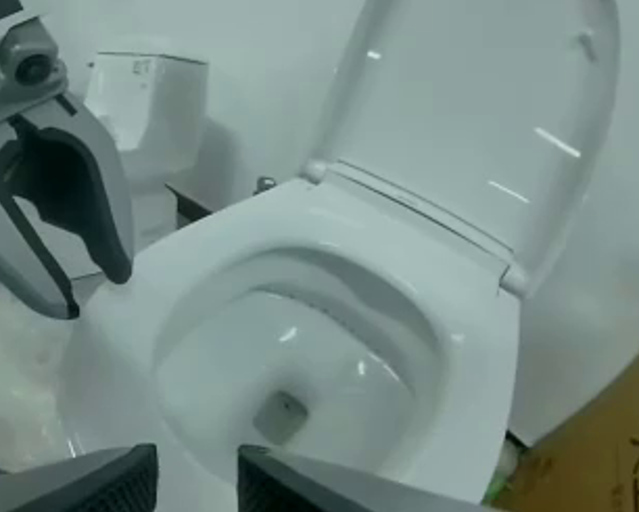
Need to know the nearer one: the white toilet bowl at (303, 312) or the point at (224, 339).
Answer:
the point at (224, 339)
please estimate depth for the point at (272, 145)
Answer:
approx. 0.901 metres
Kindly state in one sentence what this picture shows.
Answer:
The picture shows a view from above of an open white toilet, with robotic gripper parts visible at the left and bottom edges.
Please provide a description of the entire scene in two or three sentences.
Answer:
A white toilet with its lid raised occupies most of the view, standing near a plain pale wall. Another white ceramic fixture is visible in the background on the left, and part of a brown box appears at the lower right. A grey and black mechanical gripper extends in from the left, while two dark-tipped jaws are visible along the bottom edge.
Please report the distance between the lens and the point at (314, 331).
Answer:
approx. 0.478 metres
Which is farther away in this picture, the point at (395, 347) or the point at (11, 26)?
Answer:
the point at (395, 347)
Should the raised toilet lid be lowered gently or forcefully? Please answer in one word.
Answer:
Gently
